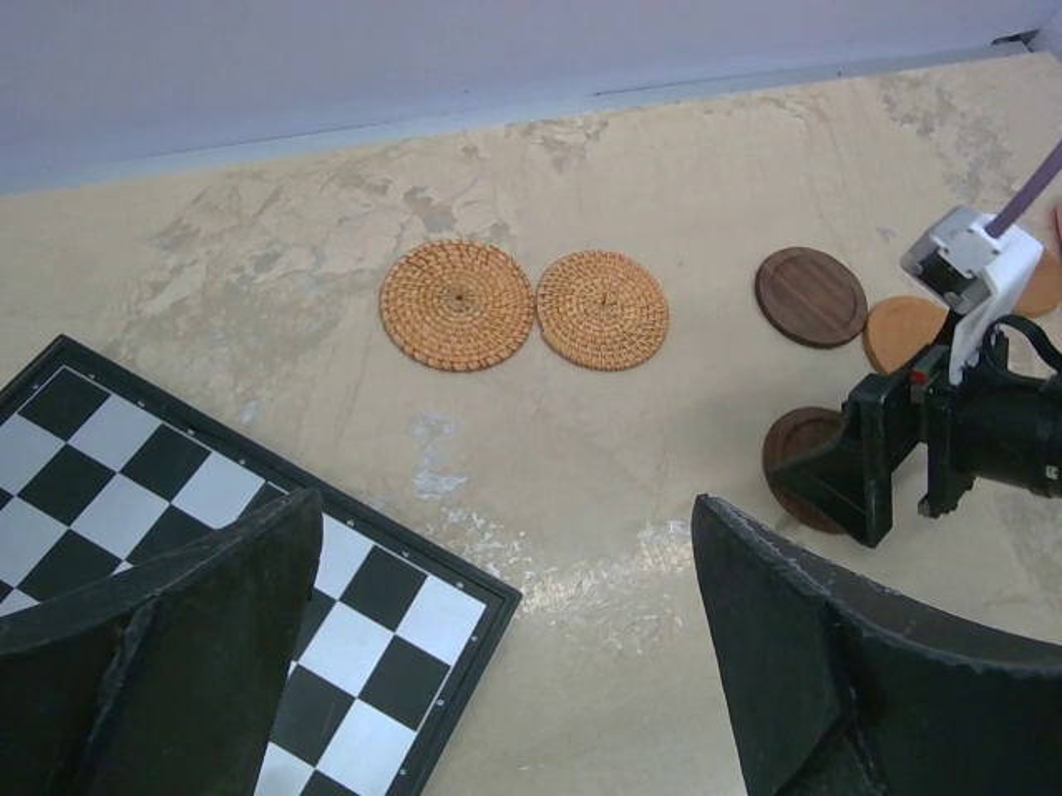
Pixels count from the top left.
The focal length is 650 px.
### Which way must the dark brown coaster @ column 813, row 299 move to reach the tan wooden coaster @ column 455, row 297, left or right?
left

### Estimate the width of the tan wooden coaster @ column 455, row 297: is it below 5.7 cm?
no

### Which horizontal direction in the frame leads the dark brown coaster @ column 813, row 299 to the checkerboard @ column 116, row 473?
left

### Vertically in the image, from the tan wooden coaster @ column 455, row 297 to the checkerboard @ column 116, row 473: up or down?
down

